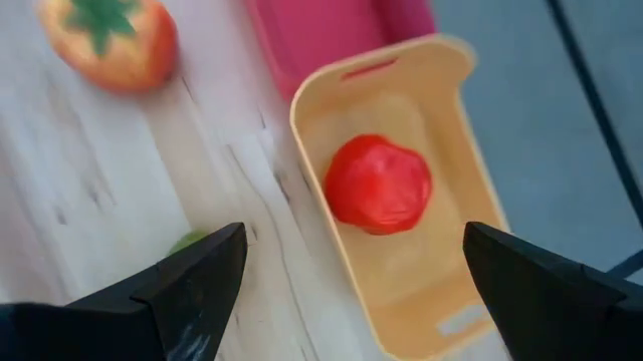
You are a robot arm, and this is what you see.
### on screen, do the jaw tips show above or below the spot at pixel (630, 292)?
above

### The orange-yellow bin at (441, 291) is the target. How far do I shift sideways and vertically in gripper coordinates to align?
90 millimetres right, 132 millimetres down

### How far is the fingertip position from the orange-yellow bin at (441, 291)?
210 millimetres

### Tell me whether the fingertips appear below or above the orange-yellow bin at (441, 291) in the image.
above

